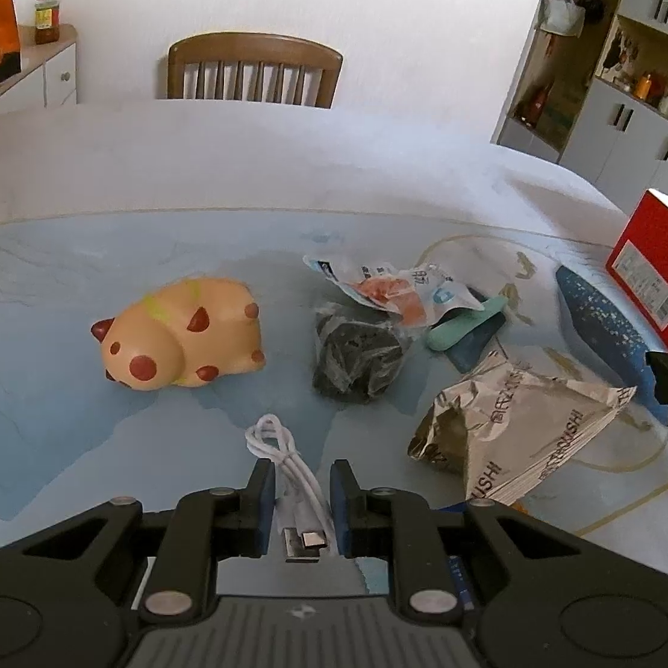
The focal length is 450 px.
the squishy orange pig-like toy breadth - 48 millimetres
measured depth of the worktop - 406 millimetres
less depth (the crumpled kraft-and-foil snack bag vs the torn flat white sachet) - The crumpled kraft-and-foil snack bag
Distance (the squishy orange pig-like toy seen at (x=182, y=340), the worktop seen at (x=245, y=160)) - 287 millimetres
